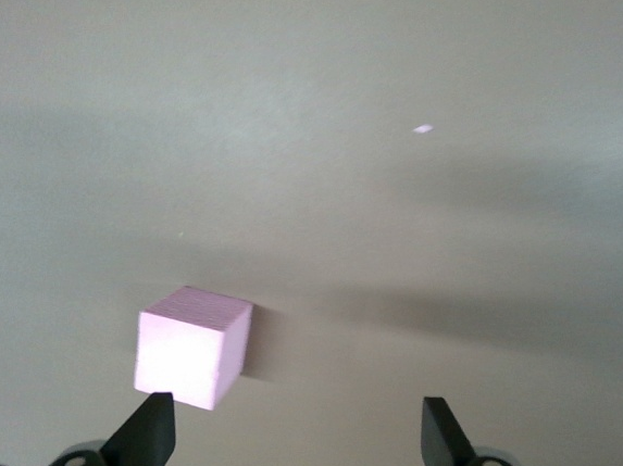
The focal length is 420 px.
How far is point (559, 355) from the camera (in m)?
0.30
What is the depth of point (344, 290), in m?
0.32
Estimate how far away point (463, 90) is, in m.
0.27
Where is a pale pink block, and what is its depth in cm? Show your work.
Pixel: (192, 335)
Opposite edges: (176, 400), (203, 291)
Span in pixels = √((203 - 176)² + (400 - 291)²) = 112 px
Real span ≈ 8.2 cm
Depth = focal length × real span / span in pixels = 420 × 8.2 / 112 = 30.7 cm
